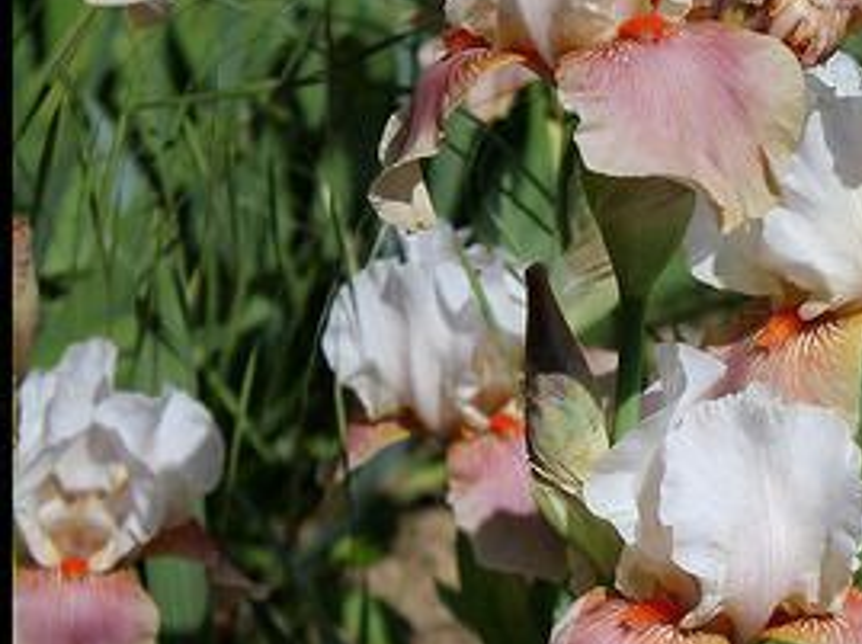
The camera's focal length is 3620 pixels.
**Question:** At what distance from the camera does the flower cluster at pixel x=722, y=136 appear in cm?
**Answer:** 81.0 centimetres

**Question:** Compute the depth of the unopened bud at pixel x=562, y=424 in camera coordinates. Use cm.
**Answer:** 83.8 centimetres

**Question:** Is the gap between the camera and the point at x=825, y=264 smaller than 60 centimetres?
**Answer:** no

**Question:** How far is the point at x=712, y=123 from where the picture was taken in cm?
**Answer:** 81.0 centimetres

**Question:** Work out how far the point at x=757, y=116 is from the camera's viewpoint. Use cm.
**Answer:** 81.5 centimetres

